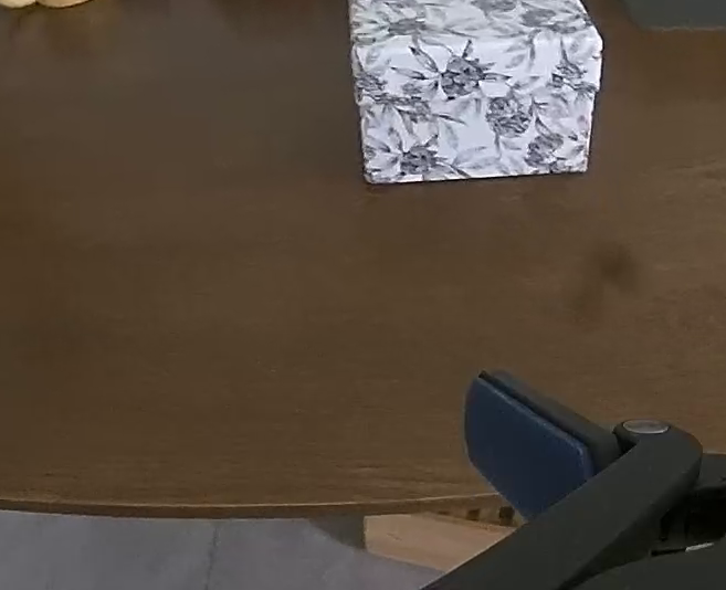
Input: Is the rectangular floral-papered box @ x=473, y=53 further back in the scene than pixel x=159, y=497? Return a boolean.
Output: true
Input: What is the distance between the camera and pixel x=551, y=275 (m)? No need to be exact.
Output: That's 0.48 m.
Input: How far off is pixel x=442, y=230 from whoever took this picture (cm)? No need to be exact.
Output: Depth: 51 cm.
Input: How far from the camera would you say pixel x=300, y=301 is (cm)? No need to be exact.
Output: It's roughly 48 cm from the lens.
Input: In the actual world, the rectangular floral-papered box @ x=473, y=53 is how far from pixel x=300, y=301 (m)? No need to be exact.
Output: They're about 0.18 m apart.
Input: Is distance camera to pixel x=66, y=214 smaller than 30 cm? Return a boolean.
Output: false
